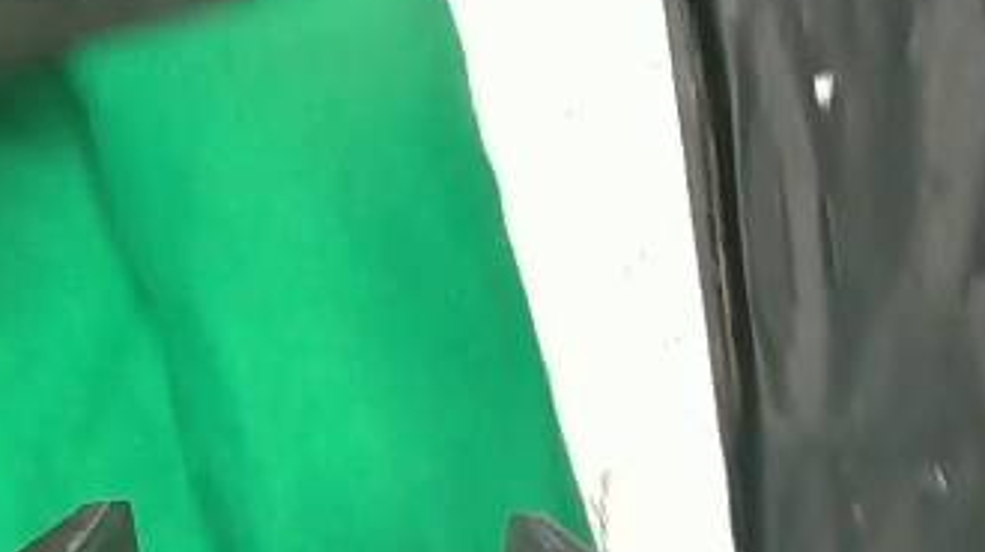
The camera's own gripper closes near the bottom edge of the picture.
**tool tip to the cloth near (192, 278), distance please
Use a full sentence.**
The distance separating the cloth from the fingertips is 103mm.

